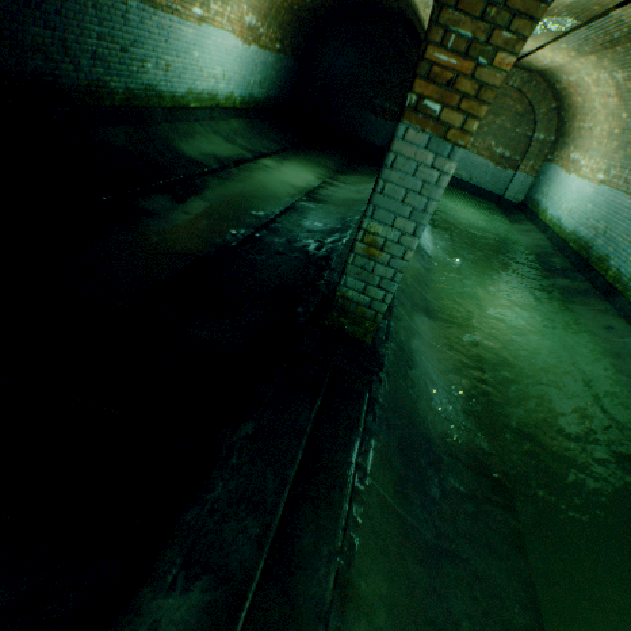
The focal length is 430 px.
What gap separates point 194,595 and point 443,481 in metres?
1.94

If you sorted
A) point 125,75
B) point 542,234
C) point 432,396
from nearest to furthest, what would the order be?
point 432,396
point 125,75
point 542,234

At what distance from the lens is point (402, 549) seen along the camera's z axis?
2.46 meters

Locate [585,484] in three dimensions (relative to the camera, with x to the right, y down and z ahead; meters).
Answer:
(2.50, 1.54, 3.94)

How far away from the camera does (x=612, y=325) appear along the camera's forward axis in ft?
23.8

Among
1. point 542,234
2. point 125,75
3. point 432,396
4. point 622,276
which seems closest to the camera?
point 432,396

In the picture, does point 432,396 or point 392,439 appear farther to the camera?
point 432,396

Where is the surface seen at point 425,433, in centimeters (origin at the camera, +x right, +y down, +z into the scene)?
(89, 93, 346)

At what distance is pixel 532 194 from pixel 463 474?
1477 centimetres

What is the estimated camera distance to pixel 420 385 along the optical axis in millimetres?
3965

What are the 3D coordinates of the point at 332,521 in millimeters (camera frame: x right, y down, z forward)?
(95, 1035, 2263)

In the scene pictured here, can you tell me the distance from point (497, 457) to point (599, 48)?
9.26 m

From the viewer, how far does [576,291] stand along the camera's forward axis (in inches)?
340

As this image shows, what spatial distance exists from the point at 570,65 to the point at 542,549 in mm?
12661

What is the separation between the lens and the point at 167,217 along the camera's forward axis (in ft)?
19.3

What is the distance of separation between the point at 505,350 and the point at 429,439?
9.78 ft

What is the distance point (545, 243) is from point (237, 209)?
8977 mm

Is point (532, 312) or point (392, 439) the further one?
point (532, 312)

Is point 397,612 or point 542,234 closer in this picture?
point 397,612

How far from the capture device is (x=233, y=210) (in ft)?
22.7

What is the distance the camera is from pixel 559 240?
11262 millimetres

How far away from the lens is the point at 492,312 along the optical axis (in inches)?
271

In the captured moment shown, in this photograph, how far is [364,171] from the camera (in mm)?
12973
